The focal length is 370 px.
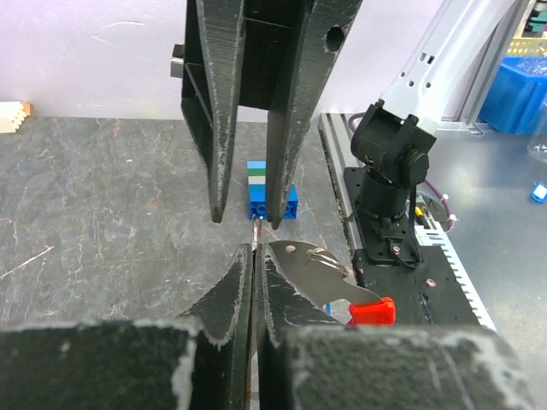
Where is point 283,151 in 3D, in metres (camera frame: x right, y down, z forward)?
(0.004, -0.022, 0.150)

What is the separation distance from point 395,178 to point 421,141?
0.166ft

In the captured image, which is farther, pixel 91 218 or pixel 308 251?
pixel 91 218

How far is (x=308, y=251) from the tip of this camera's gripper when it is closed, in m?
0.02

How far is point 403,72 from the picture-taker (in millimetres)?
419

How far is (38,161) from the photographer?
0.58 m

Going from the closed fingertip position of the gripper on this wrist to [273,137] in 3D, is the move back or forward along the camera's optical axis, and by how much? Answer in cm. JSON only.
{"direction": "forward", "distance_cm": 2.0}

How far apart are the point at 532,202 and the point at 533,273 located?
0.16m

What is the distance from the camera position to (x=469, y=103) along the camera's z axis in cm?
74.6

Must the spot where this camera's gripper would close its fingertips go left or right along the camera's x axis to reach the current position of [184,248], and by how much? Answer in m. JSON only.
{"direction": "left", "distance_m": 0.104}

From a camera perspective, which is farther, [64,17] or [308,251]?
[64,17]

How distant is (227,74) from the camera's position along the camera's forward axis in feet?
0.46

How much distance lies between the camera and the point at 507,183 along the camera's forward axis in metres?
0.60

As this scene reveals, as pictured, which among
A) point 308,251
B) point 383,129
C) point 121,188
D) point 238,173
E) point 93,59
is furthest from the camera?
point 93,59

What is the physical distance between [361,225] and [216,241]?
0.19 meters

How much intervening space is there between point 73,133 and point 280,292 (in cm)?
68.7

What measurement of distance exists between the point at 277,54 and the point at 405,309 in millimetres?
325

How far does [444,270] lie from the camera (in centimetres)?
45.0

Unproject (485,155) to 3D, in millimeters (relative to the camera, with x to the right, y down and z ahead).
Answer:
(374, -87, 667)

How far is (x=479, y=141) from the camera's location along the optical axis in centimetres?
70.7

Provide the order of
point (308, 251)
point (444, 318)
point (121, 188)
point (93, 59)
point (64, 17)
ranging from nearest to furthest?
1. point (308, 251)
2. point (444, 318)
3. point (121, 188)
4. point (64, 17)
5. point (93, 59)

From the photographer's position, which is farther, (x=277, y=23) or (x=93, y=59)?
(x=93, y=59)

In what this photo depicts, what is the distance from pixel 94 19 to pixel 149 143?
24.0cm

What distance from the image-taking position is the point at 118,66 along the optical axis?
0.69 meters

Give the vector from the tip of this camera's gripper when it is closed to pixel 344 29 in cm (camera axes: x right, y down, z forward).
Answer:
(3.5, -8.8, -0.3)

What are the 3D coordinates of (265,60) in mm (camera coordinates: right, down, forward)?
(-4, -70, 179)

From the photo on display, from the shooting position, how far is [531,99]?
0.67 meters
